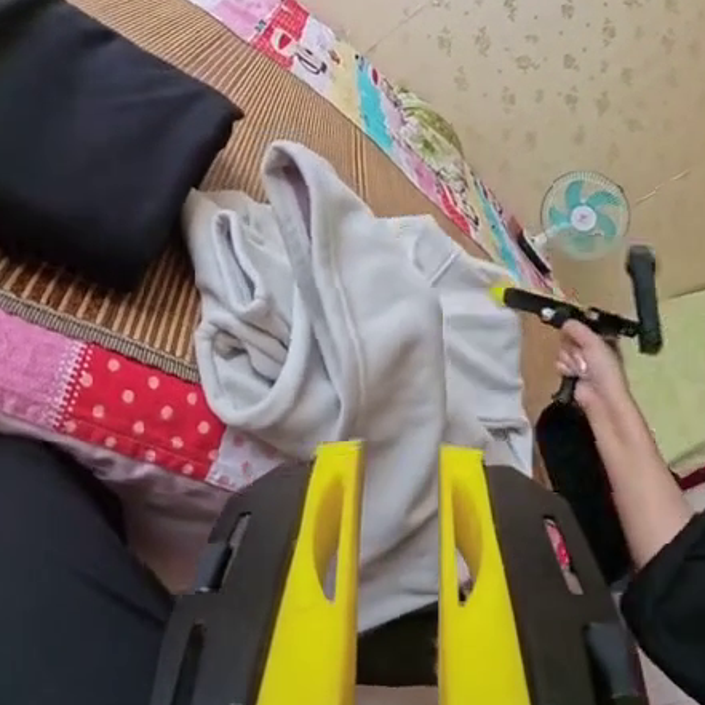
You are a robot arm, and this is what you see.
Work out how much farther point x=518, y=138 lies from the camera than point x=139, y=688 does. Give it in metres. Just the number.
1.58
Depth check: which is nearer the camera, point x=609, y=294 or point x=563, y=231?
point x=563, y=231
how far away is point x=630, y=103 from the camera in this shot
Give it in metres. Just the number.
1.58
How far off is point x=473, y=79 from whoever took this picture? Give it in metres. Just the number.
1.58
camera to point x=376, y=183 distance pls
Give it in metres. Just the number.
0.87
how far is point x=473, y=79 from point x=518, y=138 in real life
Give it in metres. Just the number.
0.32
